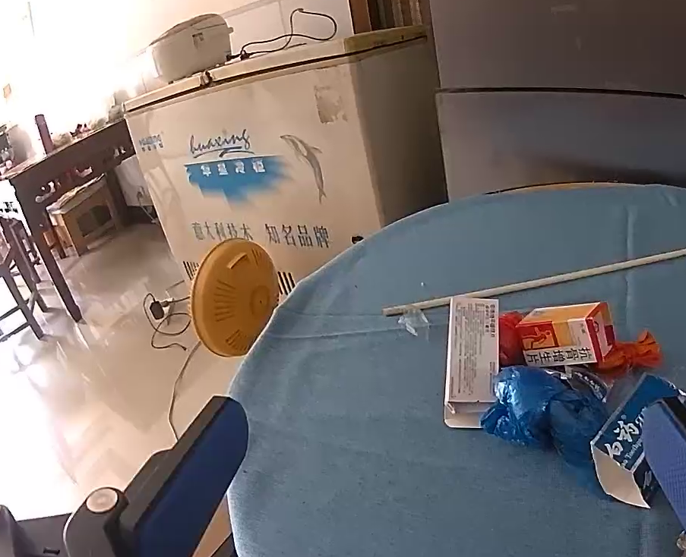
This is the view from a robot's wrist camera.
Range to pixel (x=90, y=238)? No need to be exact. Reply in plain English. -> The depth is 3.1 metres.
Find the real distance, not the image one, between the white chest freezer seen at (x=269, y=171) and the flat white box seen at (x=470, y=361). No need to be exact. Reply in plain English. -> I get 1.1 metres.
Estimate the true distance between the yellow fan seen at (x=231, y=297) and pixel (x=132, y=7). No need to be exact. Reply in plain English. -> roughly 2.0 metres
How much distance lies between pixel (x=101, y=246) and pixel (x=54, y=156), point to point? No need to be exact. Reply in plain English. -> It's about 1.1 metres.
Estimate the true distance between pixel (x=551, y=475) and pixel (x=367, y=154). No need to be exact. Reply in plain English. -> approx 1.0 metres
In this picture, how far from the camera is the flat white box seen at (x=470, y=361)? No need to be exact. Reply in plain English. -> About 0.4 metres from the camera.
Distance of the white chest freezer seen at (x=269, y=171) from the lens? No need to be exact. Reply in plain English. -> About 1.3 metres.
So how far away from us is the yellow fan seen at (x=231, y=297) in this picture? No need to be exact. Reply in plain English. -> It's about 1.3 metres away.
